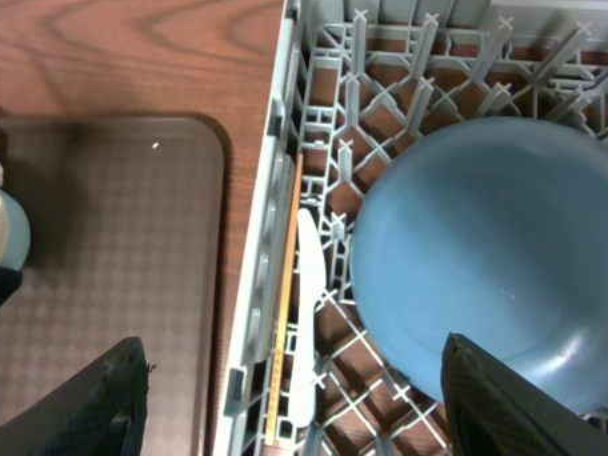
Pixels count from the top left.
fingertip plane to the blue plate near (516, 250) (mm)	136
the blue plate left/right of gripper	right
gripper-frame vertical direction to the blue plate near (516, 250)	down
